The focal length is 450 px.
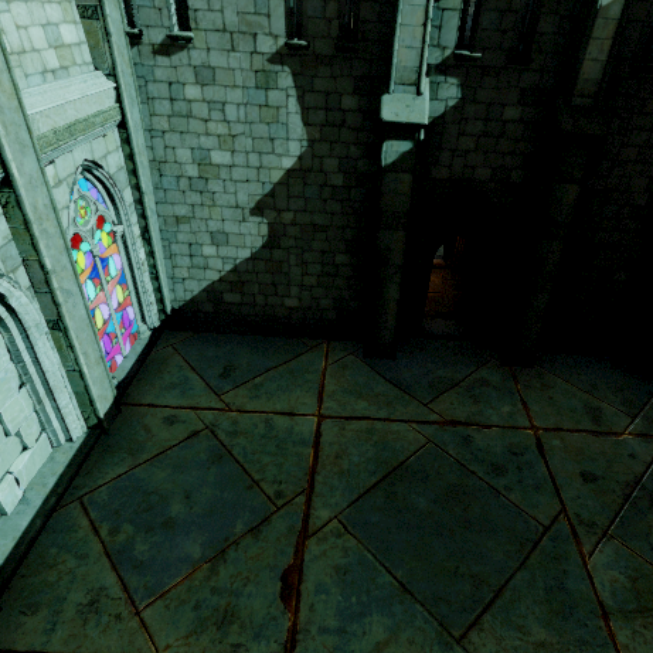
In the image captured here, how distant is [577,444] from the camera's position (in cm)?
862

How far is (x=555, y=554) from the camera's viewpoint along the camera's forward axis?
6.97m

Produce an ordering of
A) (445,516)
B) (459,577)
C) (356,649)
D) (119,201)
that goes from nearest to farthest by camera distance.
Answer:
(356,649) < (459,577) < (445,516) < (119,201)

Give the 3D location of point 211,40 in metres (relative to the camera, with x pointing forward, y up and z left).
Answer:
(8.00, 5.19, 2.05)

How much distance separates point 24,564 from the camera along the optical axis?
6.96m

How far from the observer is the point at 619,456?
8.38 meters

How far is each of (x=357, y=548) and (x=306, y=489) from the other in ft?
4.22

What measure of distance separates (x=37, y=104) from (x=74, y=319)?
3.14 metres

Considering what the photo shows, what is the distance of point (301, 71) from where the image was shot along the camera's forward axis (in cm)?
816

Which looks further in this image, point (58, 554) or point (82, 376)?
point (82, 376)

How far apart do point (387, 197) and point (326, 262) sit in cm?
228

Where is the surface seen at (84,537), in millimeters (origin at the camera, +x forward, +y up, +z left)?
(7254, -3097, 3559)

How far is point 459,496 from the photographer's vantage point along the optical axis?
7752 millimetres

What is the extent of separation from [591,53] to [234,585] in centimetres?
1009

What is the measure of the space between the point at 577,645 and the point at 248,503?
500 cm

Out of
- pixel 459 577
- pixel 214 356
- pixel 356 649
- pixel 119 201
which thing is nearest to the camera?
pixel 356 649

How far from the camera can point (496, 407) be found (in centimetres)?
936

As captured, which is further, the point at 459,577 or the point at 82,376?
the point at 82,376

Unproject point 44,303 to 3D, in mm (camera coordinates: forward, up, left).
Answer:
(7094, 372, 4188)

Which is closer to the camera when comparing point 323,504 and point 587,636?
point 587,636

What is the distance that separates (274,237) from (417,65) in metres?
4.49

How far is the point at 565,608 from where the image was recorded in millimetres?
6395

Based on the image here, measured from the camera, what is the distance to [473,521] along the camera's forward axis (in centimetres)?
739
